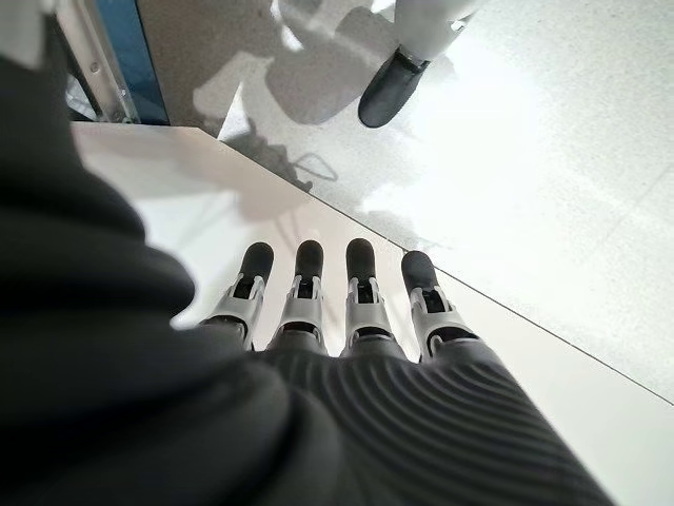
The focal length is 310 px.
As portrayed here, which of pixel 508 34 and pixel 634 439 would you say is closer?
pixel 634 439

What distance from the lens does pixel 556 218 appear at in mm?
543

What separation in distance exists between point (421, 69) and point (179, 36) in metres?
0.438

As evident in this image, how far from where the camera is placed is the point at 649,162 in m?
0.483

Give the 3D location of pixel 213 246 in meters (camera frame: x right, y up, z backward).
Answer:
(-0.082, 0.007, -0.268)

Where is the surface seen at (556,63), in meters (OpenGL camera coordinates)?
(0.375, 0.289, -0.468)

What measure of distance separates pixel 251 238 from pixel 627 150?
1.988 feet

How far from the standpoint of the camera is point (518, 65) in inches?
18.91

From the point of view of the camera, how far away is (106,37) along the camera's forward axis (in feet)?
1.013

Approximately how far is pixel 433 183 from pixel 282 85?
32.6 cm

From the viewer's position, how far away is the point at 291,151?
605 millimetres

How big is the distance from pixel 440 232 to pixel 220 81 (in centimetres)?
50.4

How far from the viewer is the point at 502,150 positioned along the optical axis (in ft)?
1.729

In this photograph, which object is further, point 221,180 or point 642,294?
point 642,294

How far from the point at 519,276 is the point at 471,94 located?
342 millimetres

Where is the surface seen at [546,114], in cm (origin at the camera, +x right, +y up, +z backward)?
(37.7, 22.3, -49.5)

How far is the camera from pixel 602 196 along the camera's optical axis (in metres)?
0.515

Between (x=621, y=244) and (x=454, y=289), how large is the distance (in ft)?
1.085

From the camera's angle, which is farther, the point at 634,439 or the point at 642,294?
the point at 642,294

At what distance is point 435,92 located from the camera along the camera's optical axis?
521 mm

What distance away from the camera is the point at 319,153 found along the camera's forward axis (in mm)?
598
